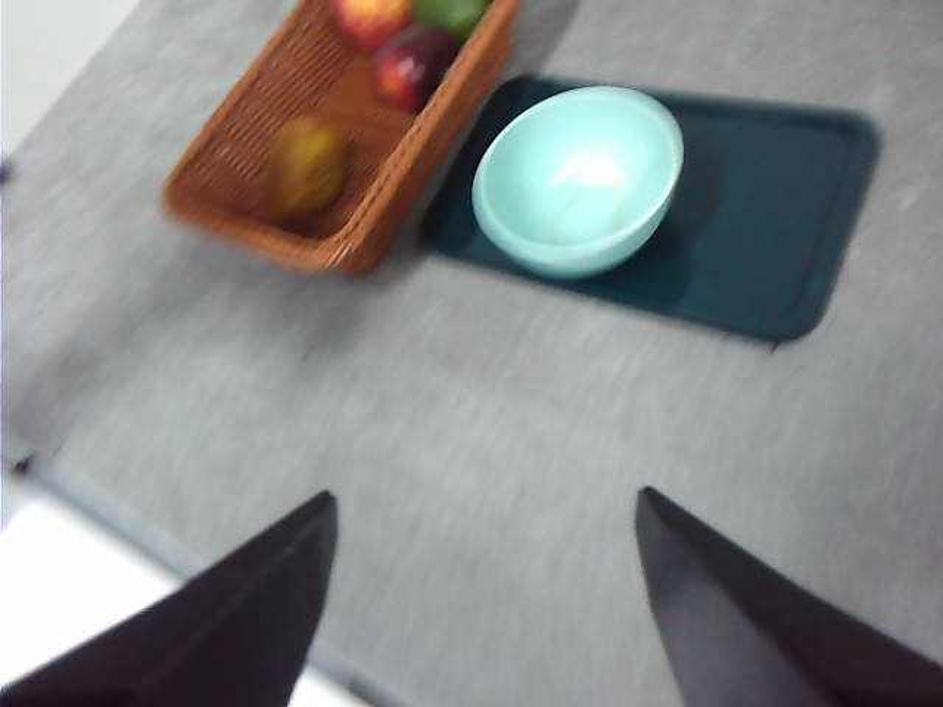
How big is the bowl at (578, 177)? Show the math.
True size ≈ 12.6 cm
Edges: (514, 260), (646, 96)
Apparent size = √((646 − 514)² + (260 − 96)²) = 211 px
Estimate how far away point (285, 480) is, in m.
0.429
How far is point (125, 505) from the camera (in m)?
0.460
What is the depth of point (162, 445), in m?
0.473
